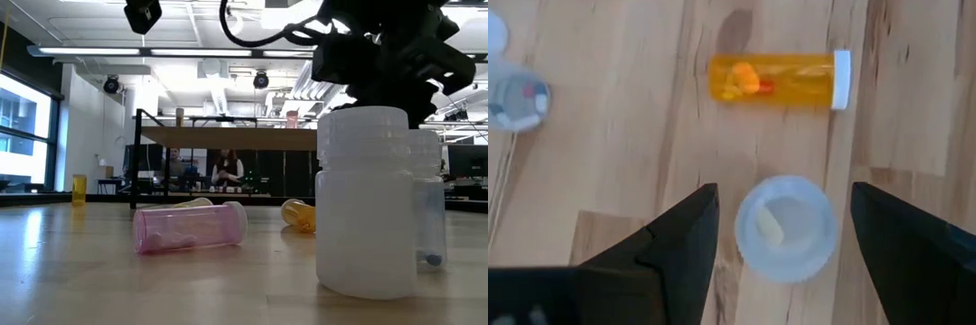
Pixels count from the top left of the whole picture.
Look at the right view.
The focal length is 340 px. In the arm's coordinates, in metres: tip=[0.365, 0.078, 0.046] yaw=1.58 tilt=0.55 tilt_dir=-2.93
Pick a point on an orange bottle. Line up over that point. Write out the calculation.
Orange bottle: pixel (776, 80)
Going straight down, the gripper lands at: (793, 196)
Error right in the picture ≈ -0.007 m
Error up in the picture ≈ 0.054 m
Picture right, in the arm's axes = (cos(yaw), sin(yaw)) = (cos(1.58), sin(1.58)) = (-0.009, 1.000)
Picture up, in the arm's axes = (-sin(yaw), cos(yaw)) = (-1.000, -0.009)
Move = error right × picture right + error up × picture up = -0.007 × (-0.009, 1.000) + 0.054 × (-1.000, -0.009) = (-0.054, -0.007) m
New position = tip + move = (0.365, 0.078) + (-0.054, -0.007) = (0.311, 0.071) m
Distance to move = √((-0.054)² + (-0.007)²) = 0.054 m
Lined up already (within 0.02 m)? 0.054 ≥ 0.02, so no
